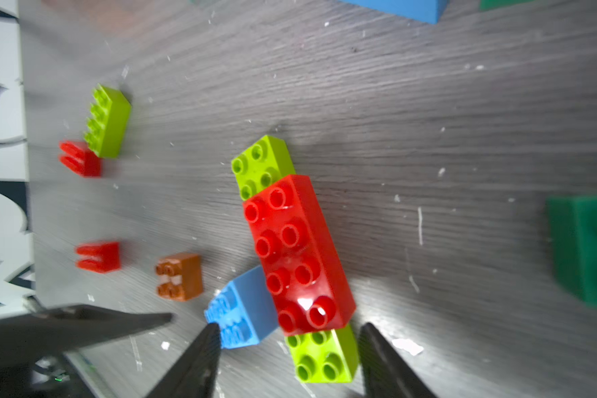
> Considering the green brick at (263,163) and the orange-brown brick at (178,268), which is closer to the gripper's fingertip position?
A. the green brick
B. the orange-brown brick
A
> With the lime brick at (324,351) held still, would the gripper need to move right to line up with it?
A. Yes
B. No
A
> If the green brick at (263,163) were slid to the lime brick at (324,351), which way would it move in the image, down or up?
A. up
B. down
B
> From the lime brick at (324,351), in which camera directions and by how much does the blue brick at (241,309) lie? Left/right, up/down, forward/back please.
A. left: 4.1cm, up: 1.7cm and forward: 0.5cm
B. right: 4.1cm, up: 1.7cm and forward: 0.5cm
A
